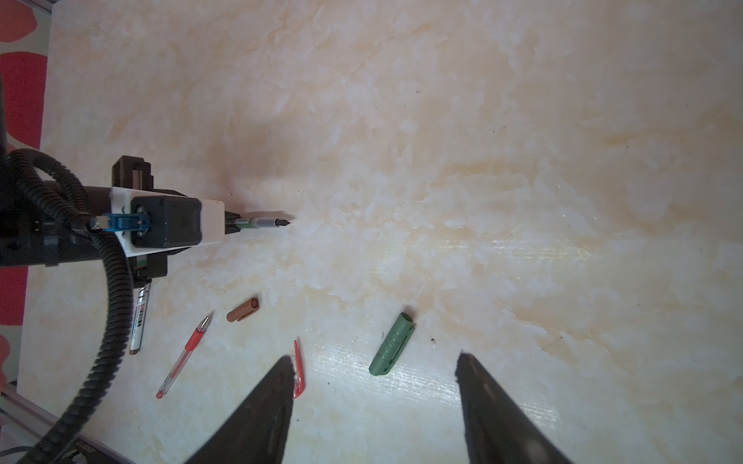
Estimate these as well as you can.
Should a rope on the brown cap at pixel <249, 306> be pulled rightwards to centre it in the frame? yes
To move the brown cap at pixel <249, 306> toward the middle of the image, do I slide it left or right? right
